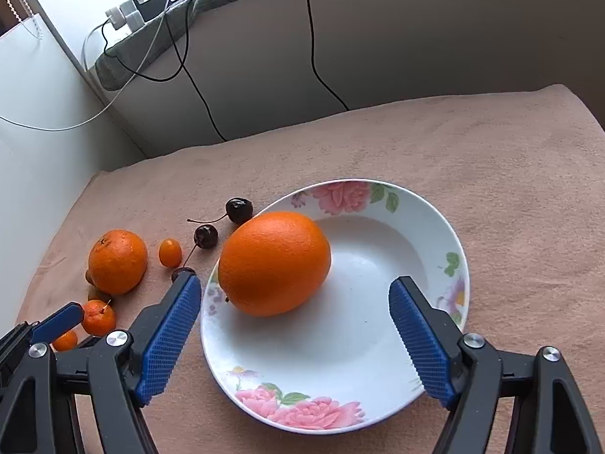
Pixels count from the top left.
the large round orange seen at (275, 261) grasp width ... 73 mm.
depth to the large round orange seen at (275, 261) ... 171 mm.
depth at the floral plate ... 169 mm.
